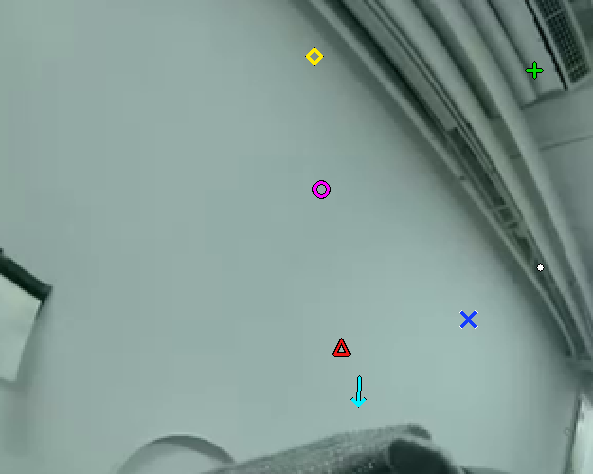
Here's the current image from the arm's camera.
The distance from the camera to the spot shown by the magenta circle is 47.0 inches.
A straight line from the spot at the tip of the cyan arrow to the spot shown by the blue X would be 32.5 inches long.
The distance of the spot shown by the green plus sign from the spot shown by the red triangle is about 55.2 inches.
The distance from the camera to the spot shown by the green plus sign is 40.5 inches.
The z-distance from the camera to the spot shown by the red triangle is 43.1 inches.
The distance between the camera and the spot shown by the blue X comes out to 56.7 inches.
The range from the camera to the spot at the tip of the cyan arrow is 41.9 inches.
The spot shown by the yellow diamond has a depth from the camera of 50.9 inches.
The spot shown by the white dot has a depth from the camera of 65.1 inches.
